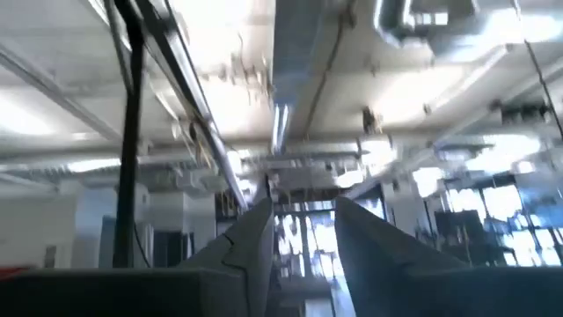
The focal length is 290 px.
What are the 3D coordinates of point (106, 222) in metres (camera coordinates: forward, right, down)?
(4.529, -2.770, 0.992)

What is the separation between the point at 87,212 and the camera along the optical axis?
14.706 feet

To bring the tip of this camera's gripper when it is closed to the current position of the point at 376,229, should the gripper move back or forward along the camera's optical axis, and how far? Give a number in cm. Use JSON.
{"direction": "back", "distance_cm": 3.1}

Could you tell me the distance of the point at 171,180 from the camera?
5016 millimetres

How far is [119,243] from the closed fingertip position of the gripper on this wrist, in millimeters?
764

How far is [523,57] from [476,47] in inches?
44.30

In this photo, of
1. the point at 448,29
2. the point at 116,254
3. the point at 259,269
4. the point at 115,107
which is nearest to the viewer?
the point at 259,269

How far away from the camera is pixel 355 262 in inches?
3.34

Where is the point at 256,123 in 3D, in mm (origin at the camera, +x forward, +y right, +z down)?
(3771, -302, -481)

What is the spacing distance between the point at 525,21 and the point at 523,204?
3.31 metres

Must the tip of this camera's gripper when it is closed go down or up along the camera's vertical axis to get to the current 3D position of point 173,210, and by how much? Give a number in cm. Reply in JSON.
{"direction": "down", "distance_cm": 85.7}

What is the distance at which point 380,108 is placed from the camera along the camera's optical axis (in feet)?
11.93

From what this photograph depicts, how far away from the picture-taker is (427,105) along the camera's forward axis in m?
3.59

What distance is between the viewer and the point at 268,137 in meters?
4.19

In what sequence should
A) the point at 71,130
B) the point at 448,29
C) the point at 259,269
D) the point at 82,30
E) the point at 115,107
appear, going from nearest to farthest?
1. the point at 259,269
2. the point at 448,29
3. the point at 82,30
4. the point at 115,107
5. the point at 71,130

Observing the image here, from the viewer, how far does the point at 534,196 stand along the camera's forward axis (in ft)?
13.65

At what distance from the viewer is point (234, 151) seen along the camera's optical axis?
4501 millimetres

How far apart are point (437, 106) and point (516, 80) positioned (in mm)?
808

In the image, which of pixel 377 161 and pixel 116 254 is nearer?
pixel 116 254

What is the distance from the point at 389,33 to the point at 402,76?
104.5cm

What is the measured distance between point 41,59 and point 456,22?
3360 mm

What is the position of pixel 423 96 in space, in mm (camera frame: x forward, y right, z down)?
(3401, 1728, -764)

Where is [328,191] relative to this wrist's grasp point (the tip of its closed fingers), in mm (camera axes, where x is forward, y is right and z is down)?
(4948, 860, 534)

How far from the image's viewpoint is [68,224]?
14.241 ft

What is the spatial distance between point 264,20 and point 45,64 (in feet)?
6.59

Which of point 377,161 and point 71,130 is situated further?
point 377,161

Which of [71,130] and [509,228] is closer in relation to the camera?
[71,130]
